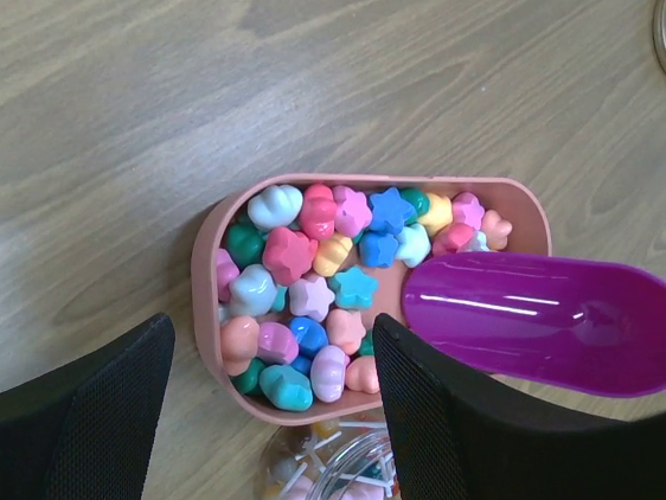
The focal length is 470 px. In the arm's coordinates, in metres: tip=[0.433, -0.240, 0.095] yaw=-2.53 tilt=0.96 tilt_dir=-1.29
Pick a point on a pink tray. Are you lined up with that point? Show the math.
Pink tray: pixel (504, 196)
Where the gripper would land if lowered straight down: (226, 310)
Offset right in the image ≈ 0.152 m
Offset up in the image ≈ 0.056 m
Image right, in the arm's axes = (cos(yaw), sin(yaw)) = (cos(-2.53), sin(-2.53)) = (-0.819, -0.574)
Image up, in the arm's axes = (-sin(yaw), cos(yaw)) = (0.574, -0.819)
Move = offset right * image right + offset up * image up = 0.152 * (-0.819, -0.574) + 0.056 * (0.574, -0.819) = (-0.092, -0.133) m
Goal = tip + move = (0.433, -0.240) + (-0.092, -0.133) = (0.341, -0.373) m
Distance to move = sqrt((-0.092)^2 + (-0.133)^2) = 0.162 m
Lined up (within 0.02 m)? 0.162 >= 0.02, so no
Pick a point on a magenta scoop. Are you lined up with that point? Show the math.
Magenta scoop: pixel (564, 322)
Where the gripper would land if lowered straight down: (226, 310)
Offset right in the image ≈ 0.134 m
Offset up in the image ≈ -0.006 m
Image right, in the arm's axes = (cos(yaw), sin(yaw)) = (cos(-2.53), sin(-2.53)) = (-0.819, -0.574)
Image up, in the arm's axes = (-sin(yaw), cos(yaw)) = (0.574, -0.819)
Move = offset right * image right + offset up * image up = 0.134 * (-0.819, -0.574) + (-0.006) * (0.574, -0.819) = (-0.113, -0.072) m
Goal = tip + move = (0.433, -0.240) + (-0.113, -0.072) = (0.320, -0.312) m
Distance to move = sqrt((-0.113)^2 + (-0.072)^2) = 0.134 m
Lined up (within 0.02 m)? 0.134 >= 0.02, so no
